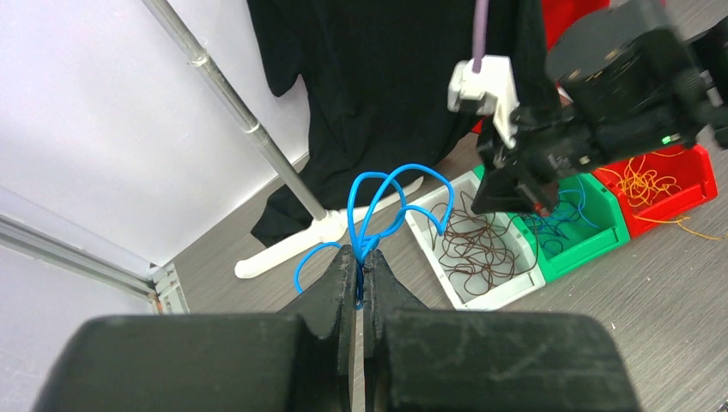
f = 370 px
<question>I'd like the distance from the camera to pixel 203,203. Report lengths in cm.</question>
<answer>~74.8 cm.</answer>
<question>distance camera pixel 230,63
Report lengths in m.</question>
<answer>~0.613 m.</answer>
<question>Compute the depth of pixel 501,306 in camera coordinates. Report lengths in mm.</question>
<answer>~490 mm.</answer>
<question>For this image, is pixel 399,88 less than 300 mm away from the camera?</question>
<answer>No.</answer>
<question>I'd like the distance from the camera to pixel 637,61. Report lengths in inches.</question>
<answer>~8.9 in.</answer>
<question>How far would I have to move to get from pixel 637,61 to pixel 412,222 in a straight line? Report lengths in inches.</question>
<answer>~13.5 in.</answer>
